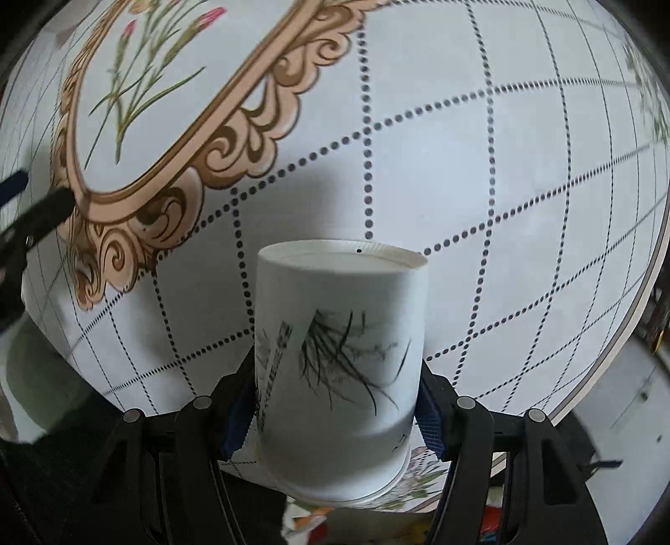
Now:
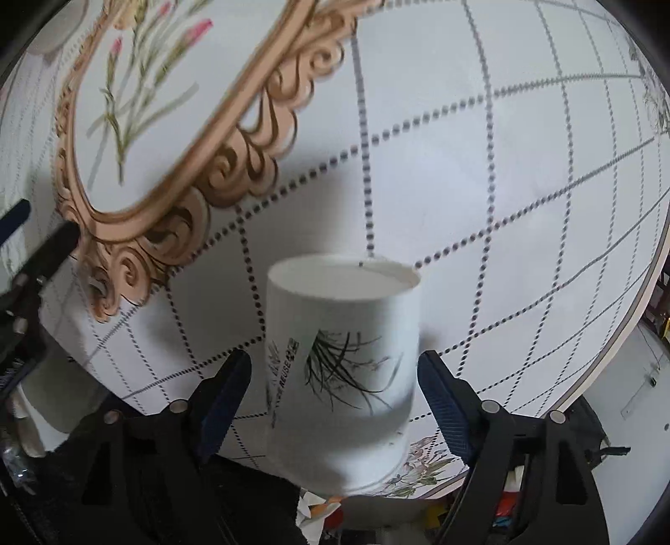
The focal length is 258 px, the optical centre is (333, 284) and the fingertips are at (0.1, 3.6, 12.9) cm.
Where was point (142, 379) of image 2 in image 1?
[123, 373]
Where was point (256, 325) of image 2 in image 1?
[244, 316]
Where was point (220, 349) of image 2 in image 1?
[204, 343]
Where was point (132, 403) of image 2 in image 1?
[112, 401]
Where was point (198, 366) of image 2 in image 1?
[181, 360]
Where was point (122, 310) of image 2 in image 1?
[107, 297]
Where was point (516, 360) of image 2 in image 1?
[515, 364]
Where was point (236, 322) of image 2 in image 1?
[223, 313]
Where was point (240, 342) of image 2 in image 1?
[226, 335]
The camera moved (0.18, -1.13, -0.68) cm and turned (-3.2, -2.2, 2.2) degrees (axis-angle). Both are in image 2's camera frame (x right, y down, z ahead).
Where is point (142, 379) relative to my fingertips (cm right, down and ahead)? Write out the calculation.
In image 1: (123, 373)
Lens distortion: too large to triangulate
Depth ≈ 18.0 cm
Right of the camera ≈ -17.8 cm
Down from the camera ≈ 8.9 cm
Offset = (right, down, depth) − fingertips = (-17.8, 8.9, 18.0) − (0.1, 3.6, 12.9) = (-17.9, 5.3, 5.1) cm
Is that point where the fingertips would close? no
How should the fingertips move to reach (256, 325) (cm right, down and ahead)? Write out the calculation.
In image 1: (244, 316)
Lens distortion: small
Corrected for the turn = (244, 316) rotated by (3.2, 2.2, -2.2) degrees = (256, 304)
Parallax in y = 304 − 325 = -21 px
Pixels from centre = 304 − 284 = 20 px
Depth = (focal length × move down − pixels from centre × move ahead) / parallax = (258 × (-1.13) − 20 × (-0.68)) / (-21) = (-291.54 − (-13.6)) / (-21) = -277.94 / (-21) = 13.2 cm
Right of the camera = (x − centre x) × depth / focal length = (256 − 333) × 13.2 / 258 = -3.9 cm
Down from the camera = (y − centre y) × depth / focal length = (325 − 284) × 13.2 / 258 = 2.1 cm
Offset = (right, down, depth) − fingertips = (-3.9, 2.1, 13.2) − (0.1, 3.6, 12.9) = (-4.0, -1.5, 0.3) cm
Is that point where the fingertips would close? maybe
